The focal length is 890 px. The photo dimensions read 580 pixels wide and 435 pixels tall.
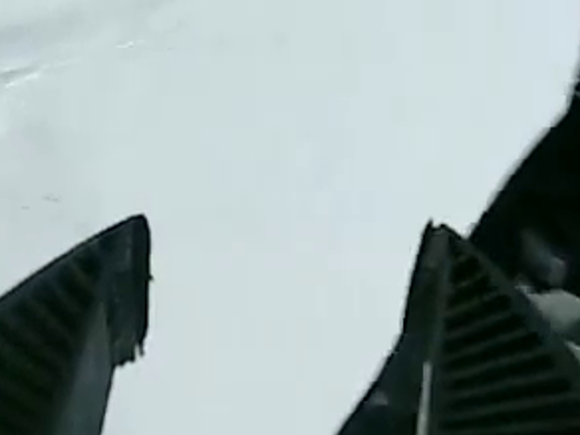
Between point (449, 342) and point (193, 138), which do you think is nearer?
point (449, 342)

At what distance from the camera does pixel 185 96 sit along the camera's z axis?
0.282 m

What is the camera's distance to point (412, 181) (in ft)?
1.418

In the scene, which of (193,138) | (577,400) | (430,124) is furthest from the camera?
(430,124)

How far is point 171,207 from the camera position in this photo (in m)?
0.295

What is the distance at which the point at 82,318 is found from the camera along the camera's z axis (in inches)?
4.49

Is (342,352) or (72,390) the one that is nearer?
(72,390)

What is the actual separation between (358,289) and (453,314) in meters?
0.313

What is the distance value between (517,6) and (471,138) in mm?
70

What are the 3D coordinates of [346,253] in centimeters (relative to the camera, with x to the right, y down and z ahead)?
(2.5, 1.6, 40.3)

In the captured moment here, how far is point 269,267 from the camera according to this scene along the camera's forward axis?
1.166 feet

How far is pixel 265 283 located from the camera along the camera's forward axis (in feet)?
1.171

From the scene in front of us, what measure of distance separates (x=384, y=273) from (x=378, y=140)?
0.079 meters

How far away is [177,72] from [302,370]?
0.178 meters

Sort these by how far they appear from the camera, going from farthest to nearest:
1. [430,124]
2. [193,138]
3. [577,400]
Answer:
[430,124] → [193,138] → [577,400]

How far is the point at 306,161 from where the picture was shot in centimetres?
35.1

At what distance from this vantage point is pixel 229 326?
0.347 m

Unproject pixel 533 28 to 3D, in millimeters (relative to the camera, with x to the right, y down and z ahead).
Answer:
(130, -102, 487)

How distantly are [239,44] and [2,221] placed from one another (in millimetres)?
101

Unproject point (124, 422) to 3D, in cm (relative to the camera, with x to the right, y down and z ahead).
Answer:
(-5.8, 7.1, 31.4)

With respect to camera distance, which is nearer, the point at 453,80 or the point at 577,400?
the point at 577,400

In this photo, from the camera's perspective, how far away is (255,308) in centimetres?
35.8

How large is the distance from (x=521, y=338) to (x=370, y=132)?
28.1 cm
